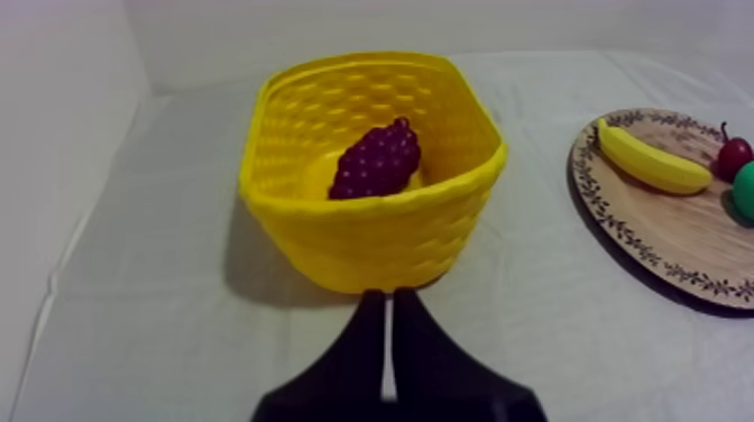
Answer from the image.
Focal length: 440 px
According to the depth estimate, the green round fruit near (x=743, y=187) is 13.7 inches from the camera.
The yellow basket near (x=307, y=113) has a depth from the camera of 17.8 inches.
